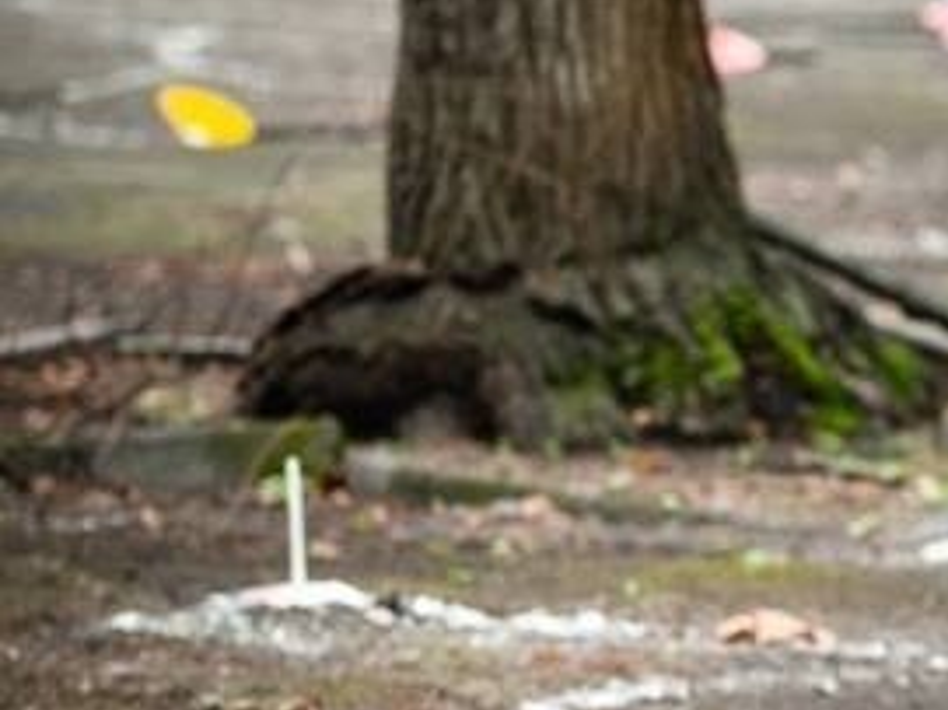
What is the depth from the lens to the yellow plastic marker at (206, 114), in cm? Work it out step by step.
Opposite edges: (155, 111), (257, 126)
True size across the line of sight ~ 21.4 cm
Apparent size = sqrt((257 - 155)**2 + (126 - 111)**2) = 103 px
Focal length ~ 10180 px
Depth = focal length * true size / apparent size = 10180 * 21.4 / 103 = 2115.1 cm
